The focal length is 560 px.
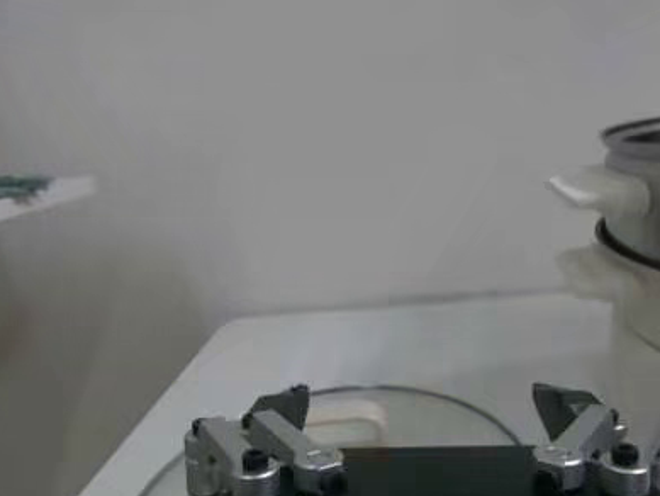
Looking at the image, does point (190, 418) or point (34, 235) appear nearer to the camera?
point (190, 418)

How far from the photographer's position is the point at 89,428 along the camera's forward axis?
0.847 meters

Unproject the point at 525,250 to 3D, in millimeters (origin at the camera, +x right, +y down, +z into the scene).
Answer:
(245, 3, 676)

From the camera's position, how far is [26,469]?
88.4 centimetres

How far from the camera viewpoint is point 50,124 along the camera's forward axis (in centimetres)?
72.6

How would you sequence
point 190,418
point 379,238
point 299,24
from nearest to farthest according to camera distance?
point 190,418
point 299,24
point 379,238

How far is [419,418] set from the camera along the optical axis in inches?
17.79

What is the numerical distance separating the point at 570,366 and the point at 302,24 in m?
0.469

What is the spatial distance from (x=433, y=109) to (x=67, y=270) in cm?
52.2

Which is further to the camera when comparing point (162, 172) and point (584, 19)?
point (162, 172)

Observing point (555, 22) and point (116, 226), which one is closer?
point (555, 22)

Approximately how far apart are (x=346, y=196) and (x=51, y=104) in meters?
0.374

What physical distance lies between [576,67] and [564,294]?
27.1 centimetres

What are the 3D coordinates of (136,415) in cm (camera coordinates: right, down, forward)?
(-27.5, 24.0, 82.8)

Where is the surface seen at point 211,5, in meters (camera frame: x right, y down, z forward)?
(-0.132, -0.273, 0.657)

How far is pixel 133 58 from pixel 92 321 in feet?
1.154

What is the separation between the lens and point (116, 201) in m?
0.741

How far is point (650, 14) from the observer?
58.0 centimetres

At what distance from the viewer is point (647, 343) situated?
0.328m

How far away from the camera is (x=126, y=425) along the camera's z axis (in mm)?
835

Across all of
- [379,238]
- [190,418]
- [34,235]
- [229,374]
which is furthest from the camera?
[34,235]

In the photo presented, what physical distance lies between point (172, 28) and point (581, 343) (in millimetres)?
574

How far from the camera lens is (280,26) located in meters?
0.651
